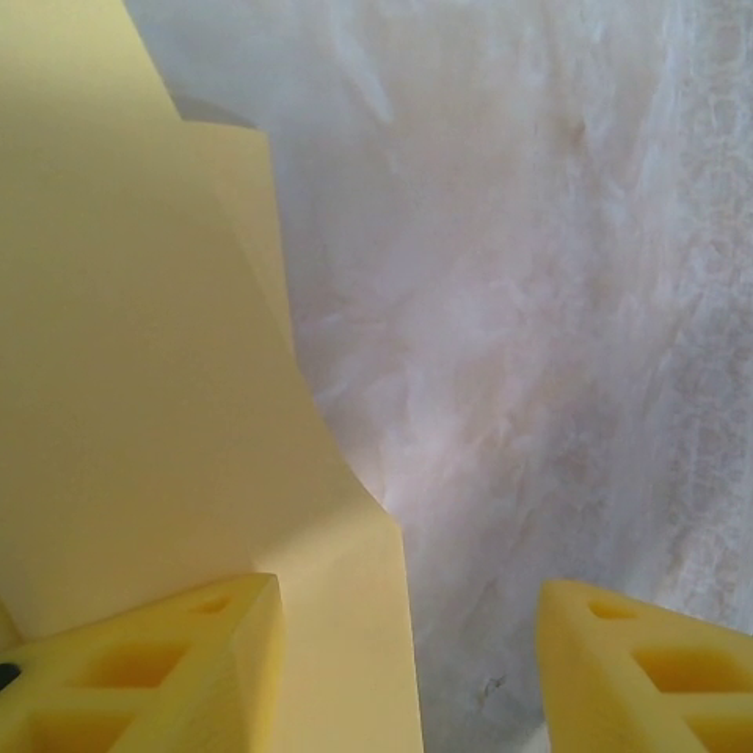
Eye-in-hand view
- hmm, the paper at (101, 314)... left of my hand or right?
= left
